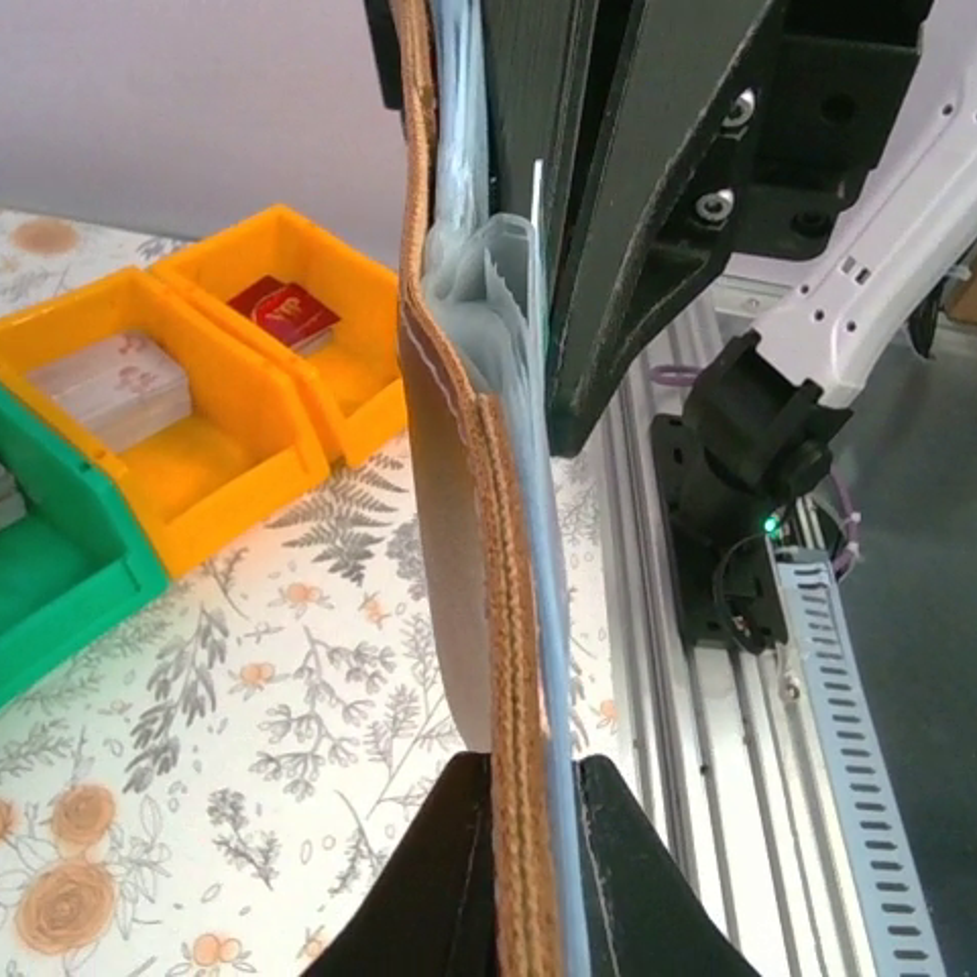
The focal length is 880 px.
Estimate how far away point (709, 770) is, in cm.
50.0
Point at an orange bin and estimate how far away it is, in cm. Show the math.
Location: (247, 477)
Opposite edges: (61, 295), (266, 516)
Apparent size = √((266 - 61)² + (516 - 295)²) = 301 px
Actual size ≈ 18.4 cm
Distance from the camera = focal length · actual size / apparent size = 880 · 18.4 / 301 = 53.8 cm
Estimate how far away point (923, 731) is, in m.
0.543
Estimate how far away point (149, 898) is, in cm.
39.7
